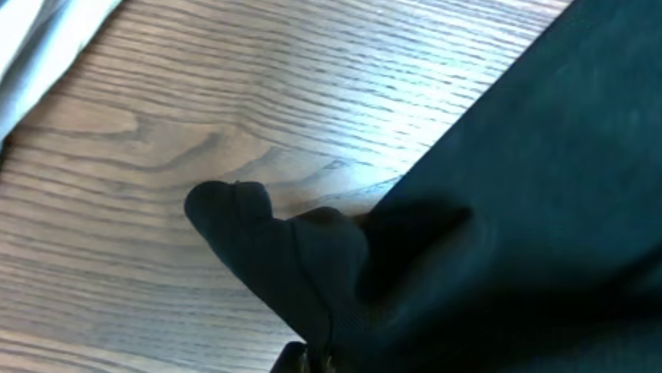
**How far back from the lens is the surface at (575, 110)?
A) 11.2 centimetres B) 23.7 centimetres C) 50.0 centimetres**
B

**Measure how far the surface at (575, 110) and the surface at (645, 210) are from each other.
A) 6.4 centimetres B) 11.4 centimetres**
A

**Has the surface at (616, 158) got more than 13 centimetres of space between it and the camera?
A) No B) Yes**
B

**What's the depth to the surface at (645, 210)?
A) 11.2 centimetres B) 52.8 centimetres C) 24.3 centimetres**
C

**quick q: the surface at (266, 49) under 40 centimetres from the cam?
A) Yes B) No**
A

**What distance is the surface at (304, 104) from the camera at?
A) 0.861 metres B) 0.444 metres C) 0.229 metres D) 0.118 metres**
C

